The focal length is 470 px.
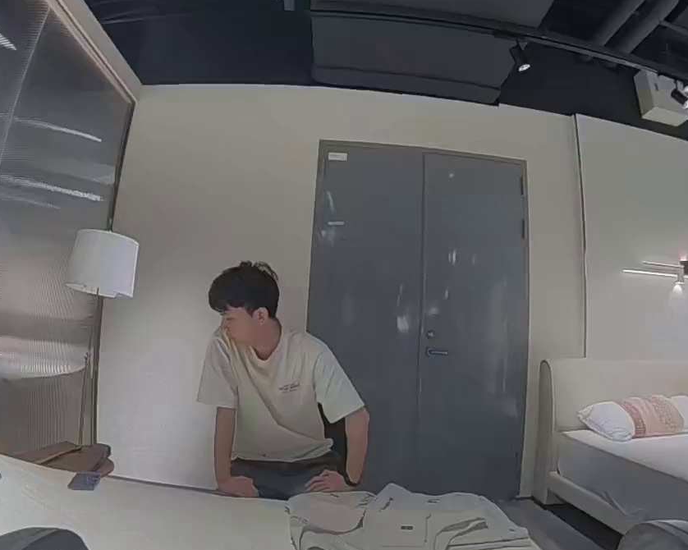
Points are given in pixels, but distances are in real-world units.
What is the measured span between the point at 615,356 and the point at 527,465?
0.99 metres

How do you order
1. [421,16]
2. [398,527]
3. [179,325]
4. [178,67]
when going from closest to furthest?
[398,527], [421,16], [179,325], [178,67]

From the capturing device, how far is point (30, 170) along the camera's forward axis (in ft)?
6.54

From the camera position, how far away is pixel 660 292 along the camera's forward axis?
2.96 m

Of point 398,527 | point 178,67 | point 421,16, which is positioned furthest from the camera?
point 178,67

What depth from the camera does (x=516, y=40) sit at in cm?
241.7

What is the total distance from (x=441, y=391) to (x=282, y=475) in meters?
1.60

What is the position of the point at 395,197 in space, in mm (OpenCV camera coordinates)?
(336, -514, 3043)

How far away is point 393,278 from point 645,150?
2349 mm

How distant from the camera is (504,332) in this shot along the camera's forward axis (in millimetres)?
2918

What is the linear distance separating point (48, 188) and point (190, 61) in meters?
1.58

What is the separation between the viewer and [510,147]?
123.37 inches

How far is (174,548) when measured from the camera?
2.671 ft

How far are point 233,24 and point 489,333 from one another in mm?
2972

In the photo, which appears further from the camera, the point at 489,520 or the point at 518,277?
the point at 518,277

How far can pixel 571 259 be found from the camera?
3.01 m

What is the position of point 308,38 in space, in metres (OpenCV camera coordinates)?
(-0.279, -1.783, 3.237)

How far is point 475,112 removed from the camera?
3169 millimetres

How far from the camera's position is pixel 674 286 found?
297.6 centimetres

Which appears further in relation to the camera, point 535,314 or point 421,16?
point 535,314

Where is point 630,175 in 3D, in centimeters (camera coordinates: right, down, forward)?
(220.1, -80.1, 311.8)

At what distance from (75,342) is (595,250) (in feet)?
11.39
